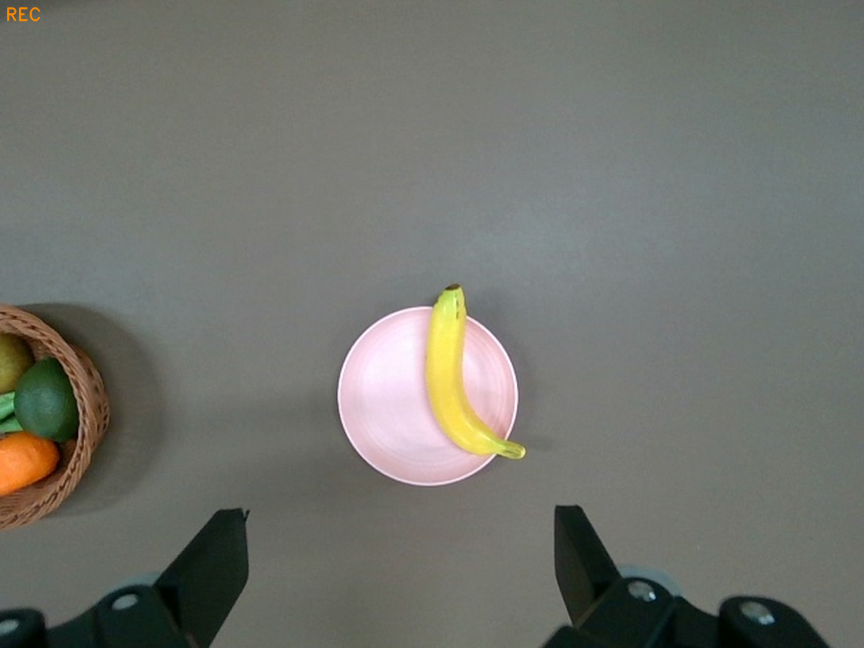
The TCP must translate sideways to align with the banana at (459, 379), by 41 mm right.
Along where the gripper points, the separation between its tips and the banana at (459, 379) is 407 mm.
